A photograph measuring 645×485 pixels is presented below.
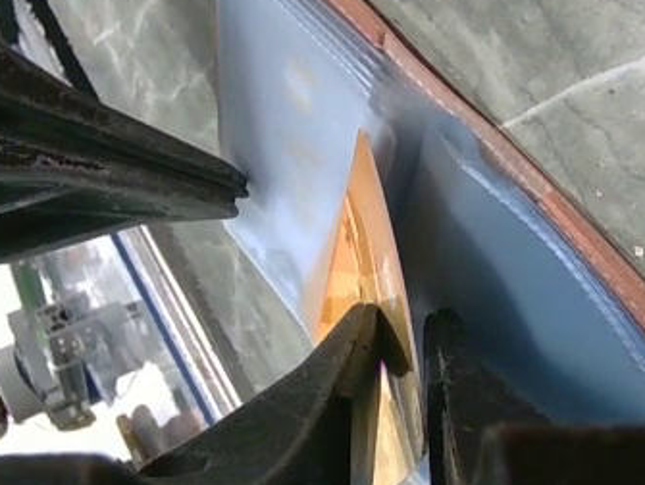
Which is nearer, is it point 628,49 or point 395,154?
point 628,49

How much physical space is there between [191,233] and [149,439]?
0.41m

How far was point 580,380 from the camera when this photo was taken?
12.1 centimetres

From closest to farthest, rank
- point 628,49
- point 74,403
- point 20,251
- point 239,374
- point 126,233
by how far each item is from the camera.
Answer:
point 628,49
point 20,251
point 239,374
point 126,233
point 74,403

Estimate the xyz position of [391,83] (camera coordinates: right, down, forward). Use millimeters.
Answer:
(13, -29, 136)

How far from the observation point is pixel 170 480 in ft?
0.23

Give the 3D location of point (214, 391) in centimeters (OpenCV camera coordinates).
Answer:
(-5.1, 7.2, 37.7)

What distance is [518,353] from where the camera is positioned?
134 millimetres

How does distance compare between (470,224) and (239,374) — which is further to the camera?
(239,374)

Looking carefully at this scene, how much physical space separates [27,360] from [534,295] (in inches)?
41.97

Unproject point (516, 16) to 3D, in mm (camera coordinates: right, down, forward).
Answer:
(29, -34, 111)

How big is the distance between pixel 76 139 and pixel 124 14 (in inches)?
4.68

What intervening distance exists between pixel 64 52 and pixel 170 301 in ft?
0.45

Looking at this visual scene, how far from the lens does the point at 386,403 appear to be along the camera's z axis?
15.3 cm

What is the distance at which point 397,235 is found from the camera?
0.16 m

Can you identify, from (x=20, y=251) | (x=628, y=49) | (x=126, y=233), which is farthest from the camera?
(x=126, y=233)

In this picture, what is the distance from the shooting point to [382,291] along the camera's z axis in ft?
0.47

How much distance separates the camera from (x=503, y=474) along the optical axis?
33 mm

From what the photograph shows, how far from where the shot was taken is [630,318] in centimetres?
10.8

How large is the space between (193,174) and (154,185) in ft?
0.04

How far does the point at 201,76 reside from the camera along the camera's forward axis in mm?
237

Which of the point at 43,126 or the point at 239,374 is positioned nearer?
the point at 43,126

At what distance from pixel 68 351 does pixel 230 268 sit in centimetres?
68.9
